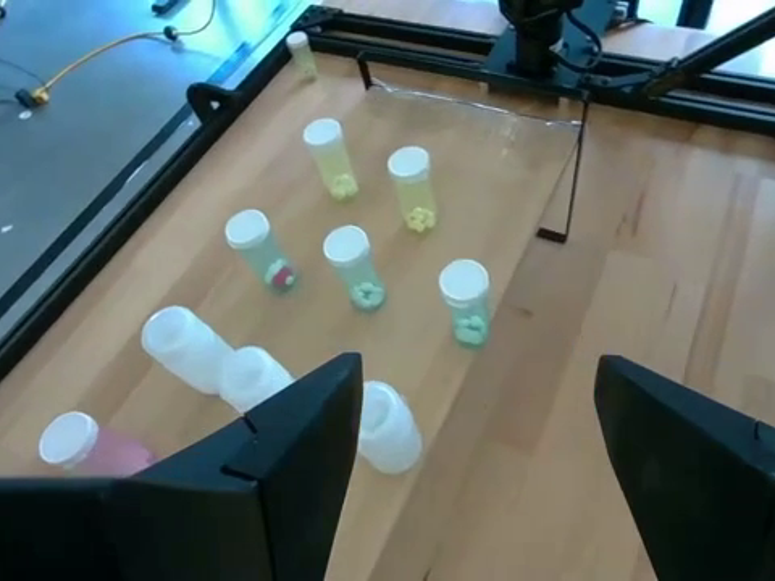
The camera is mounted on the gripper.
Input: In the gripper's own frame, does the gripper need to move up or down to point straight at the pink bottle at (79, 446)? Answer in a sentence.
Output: To aim directly at the pink bottle at (79, 446), the end effector must shift, in its own frame, down.
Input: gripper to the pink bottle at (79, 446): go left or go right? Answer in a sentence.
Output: In the photo, the pink bottle at (79, 446) is found to the left of the gripper.
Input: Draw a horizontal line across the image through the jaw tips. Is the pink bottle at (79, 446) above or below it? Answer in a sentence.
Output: The pink bottle at (79, 446) appears below the jaw tips in the image.
